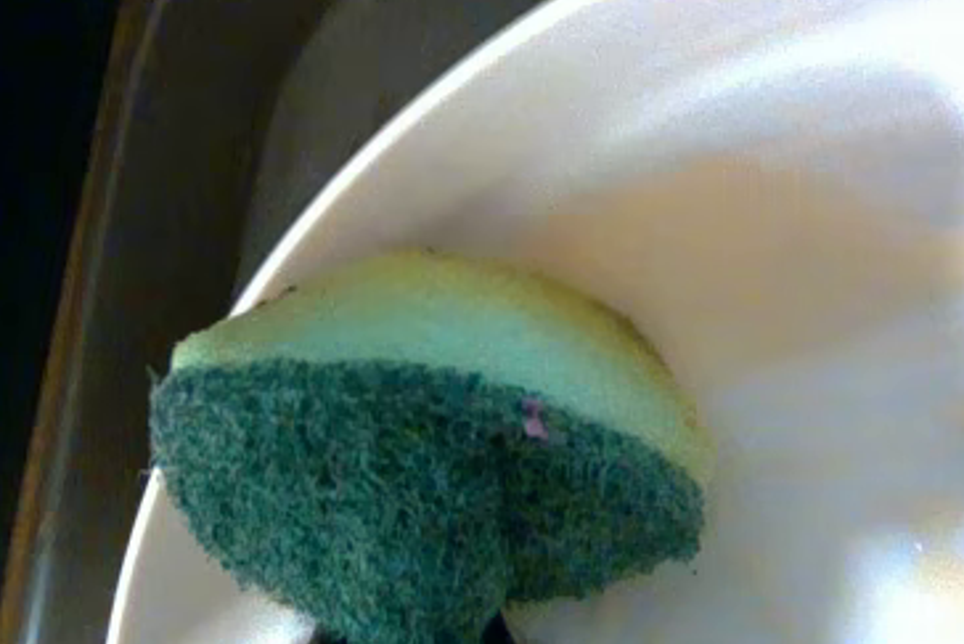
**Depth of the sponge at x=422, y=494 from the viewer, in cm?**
7.9 centimeters

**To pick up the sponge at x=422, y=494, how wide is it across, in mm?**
49 millimeters

